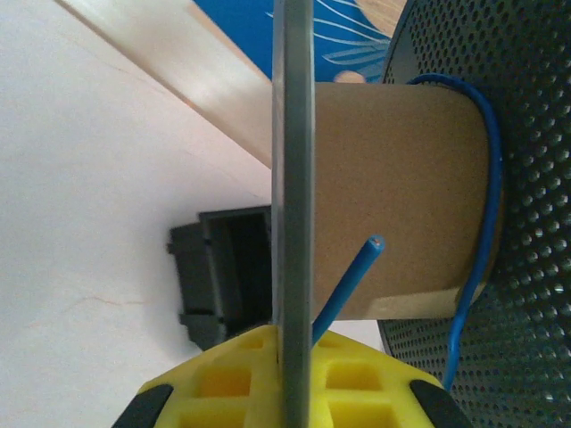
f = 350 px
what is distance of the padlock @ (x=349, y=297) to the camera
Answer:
No padlock visible
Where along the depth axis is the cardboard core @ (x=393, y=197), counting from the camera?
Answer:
About 0.091 m
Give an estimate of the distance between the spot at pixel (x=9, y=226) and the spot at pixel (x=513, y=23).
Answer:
About 0.393 m
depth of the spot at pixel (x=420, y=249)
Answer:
About 0.094 m
